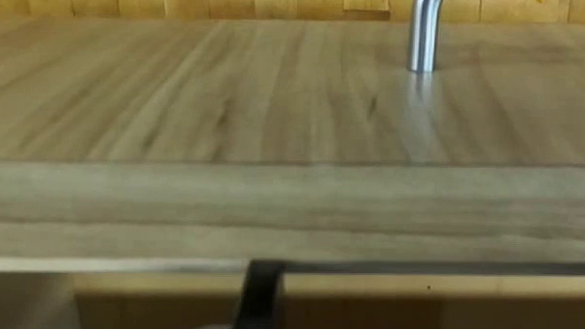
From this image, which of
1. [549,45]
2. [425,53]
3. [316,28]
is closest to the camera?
[425,53]

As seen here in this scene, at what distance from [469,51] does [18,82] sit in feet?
0.424

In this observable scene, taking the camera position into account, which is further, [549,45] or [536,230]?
[549,45]

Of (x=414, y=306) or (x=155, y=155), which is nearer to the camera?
(x=155, y=155)

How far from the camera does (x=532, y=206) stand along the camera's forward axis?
130mm

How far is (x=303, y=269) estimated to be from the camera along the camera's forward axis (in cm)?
14.2

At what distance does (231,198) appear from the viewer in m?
0.133

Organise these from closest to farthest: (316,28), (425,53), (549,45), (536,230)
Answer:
(536,230), (425,53), (549,45), (316,28)

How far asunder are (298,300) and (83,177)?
14.4cm

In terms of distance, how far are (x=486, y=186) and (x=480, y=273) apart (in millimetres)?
21

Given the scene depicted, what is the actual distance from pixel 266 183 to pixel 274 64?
78mm

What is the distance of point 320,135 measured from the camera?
0.478 feet

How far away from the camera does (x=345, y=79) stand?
0.611ft

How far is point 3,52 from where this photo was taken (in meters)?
0.217

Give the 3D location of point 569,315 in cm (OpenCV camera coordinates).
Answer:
(10.5, 5.7, 25.8)

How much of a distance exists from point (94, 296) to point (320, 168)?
0.541 feet

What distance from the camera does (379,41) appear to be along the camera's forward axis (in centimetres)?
23.2

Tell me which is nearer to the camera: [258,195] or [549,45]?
[258,195]

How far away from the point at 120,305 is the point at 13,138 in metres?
0.135

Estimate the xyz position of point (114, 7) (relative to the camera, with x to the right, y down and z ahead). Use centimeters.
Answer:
(-22.3, -19.8, 91.9)

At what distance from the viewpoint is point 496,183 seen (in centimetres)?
12.9

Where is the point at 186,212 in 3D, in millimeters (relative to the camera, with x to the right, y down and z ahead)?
(-20, 9, 134)

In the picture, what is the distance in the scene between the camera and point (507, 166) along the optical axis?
0.129m
